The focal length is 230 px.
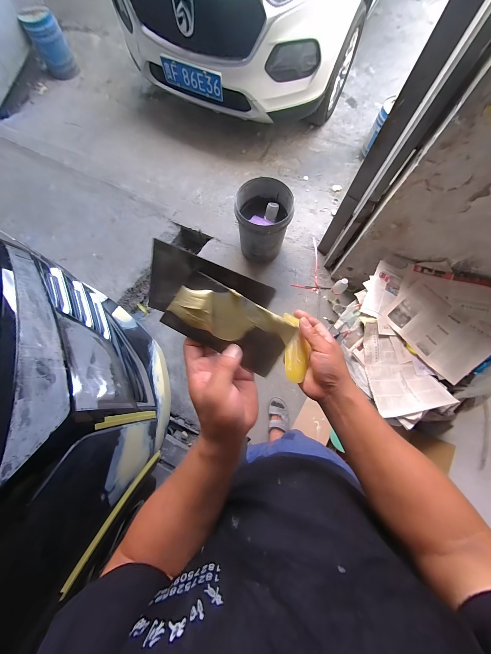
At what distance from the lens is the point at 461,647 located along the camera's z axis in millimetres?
147

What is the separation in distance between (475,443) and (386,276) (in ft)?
2.424

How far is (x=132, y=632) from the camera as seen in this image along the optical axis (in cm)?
17.6

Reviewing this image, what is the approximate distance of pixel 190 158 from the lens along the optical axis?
6.137 feet

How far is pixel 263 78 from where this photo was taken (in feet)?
4.788

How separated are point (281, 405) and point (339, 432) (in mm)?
986

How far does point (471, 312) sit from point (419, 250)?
335 millimetres

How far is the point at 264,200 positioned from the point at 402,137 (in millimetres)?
700

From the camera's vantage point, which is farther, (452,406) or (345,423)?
(452,406)

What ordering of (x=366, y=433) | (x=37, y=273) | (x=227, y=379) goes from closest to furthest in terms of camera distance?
(x=227, y=379)
(x=366, y=433)
(x=37, y=273)

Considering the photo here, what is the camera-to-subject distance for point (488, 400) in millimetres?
891

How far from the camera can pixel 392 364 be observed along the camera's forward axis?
0.985 meters

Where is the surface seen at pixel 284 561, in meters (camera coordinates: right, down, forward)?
(0.039, 0.234, 0.228)

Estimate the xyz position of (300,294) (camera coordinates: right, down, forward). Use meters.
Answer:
(0.340, -0.199, 1.411)

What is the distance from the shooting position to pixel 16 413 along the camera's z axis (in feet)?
1.230

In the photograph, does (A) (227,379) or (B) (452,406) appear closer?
(A) (227,379)

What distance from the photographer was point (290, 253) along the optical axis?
59.63 inches

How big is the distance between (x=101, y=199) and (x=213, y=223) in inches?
33.76

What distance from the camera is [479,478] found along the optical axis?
0.820 m

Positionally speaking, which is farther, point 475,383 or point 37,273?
point 475,383

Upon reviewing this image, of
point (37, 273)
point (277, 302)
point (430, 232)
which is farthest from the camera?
point (277, 302)

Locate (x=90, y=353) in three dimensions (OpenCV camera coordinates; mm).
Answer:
(-387, 66, 573)

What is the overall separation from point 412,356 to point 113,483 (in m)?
1.161
